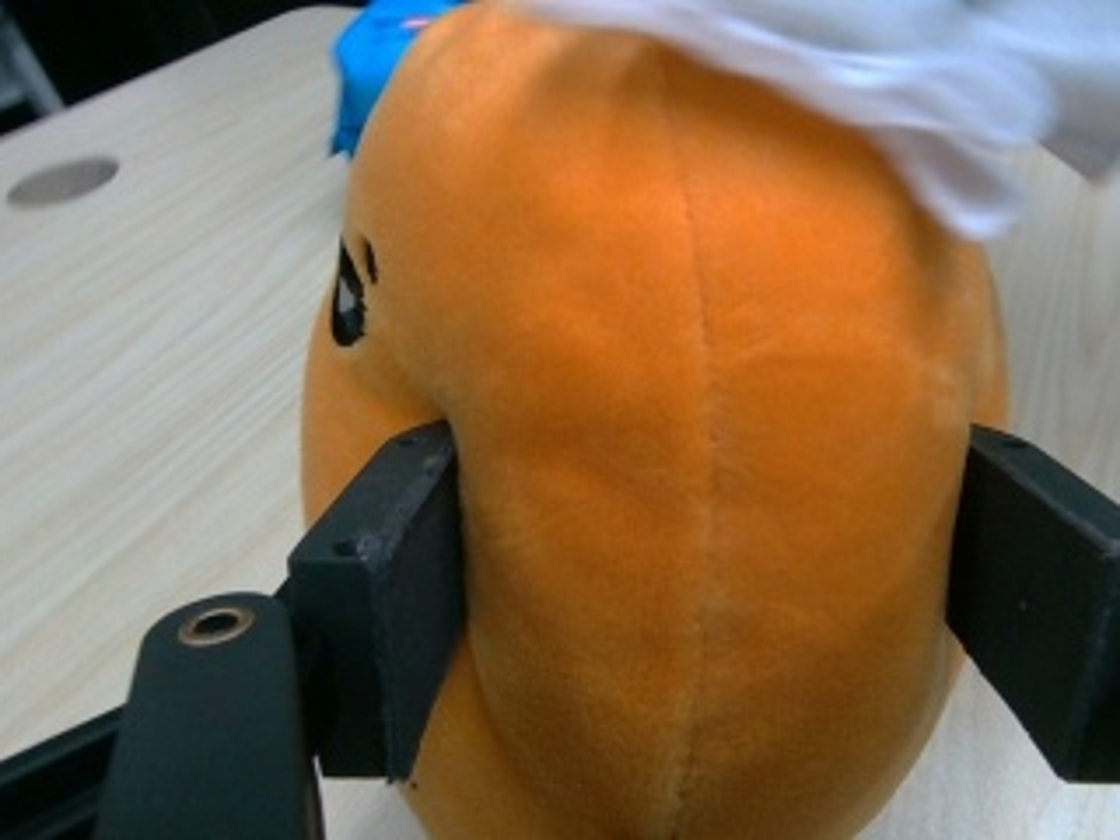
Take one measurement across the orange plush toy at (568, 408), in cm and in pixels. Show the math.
Physical size ≈ 8.0 cm
Edge pixels: (309, 359), (955, 482)
Apparent size = √((955 − 309)² + (482 − 359)²) = 658 px
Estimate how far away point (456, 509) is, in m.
0.08
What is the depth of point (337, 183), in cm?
34.4
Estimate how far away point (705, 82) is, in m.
0.07
